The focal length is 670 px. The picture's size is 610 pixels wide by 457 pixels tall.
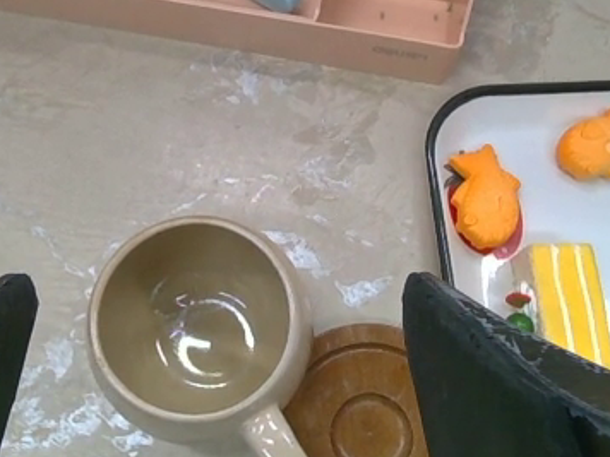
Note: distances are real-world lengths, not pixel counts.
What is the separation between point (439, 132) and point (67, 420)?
0.256 meters

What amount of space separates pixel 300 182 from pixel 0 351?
272 mm

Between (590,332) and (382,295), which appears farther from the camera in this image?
(382,295)

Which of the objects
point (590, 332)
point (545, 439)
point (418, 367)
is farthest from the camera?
point (590, 332)

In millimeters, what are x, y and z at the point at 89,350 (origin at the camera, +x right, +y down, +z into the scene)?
(-87, 49, 267)

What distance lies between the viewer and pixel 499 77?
0.414 metres

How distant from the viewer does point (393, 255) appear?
0.377 meters

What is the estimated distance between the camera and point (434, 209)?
368 millimetres

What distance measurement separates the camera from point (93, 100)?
0.395m

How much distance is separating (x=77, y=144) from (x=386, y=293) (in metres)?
0.199

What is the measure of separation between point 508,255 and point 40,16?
321 millimetres

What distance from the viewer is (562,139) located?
1.269ft

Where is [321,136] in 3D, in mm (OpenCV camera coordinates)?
(9, -55, 396)

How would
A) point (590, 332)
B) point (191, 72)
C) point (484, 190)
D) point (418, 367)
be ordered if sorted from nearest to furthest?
1. point (418, 367)
2. point (590, 332)
3. point (484, 190)
4. point (191, 72)

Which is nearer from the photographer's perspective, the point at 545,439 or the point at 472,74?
the point at 545,439

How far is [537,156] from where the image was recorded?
39.5 centimetres

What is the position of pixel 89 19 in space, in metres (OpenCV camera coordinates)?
(-0.136, -0.132, 0.404)

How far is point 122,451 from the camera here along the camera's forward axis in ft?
1.113

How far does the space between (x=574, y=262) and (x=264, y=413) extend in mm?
179

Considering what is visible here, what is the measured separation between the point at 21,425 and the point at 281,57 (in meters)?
0.256

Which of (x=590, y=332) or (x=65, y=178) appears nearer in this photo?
(x=590, y=332)

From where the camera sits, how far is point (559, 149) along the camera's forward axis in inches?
15.30

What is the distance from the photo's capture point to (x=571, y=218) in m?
0.385
